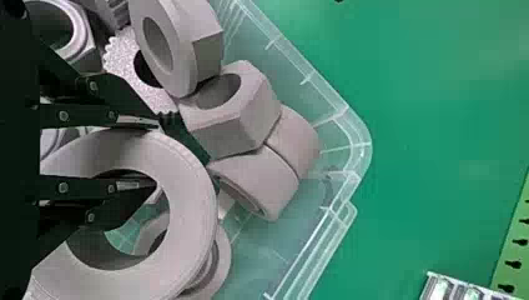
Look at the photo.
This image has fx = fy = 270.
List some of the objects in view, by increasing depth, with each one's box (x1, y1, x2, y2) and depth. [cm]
gray hex nut: [129, 0, 223, 99]; 21.2 cm
gray hex nut: [178, 61, 281, 159]; 22.8 cm
clear plastic bin: [109, 0, 372, 300]; 24.2 cm
gray metal ring: [26, 0, 89, 61]; 26.4 cm
gray gear: [104, 26, 177, 112]; 27.4 cm
gray hex nut: [25, 0, 102, 72]; 28.6 cm

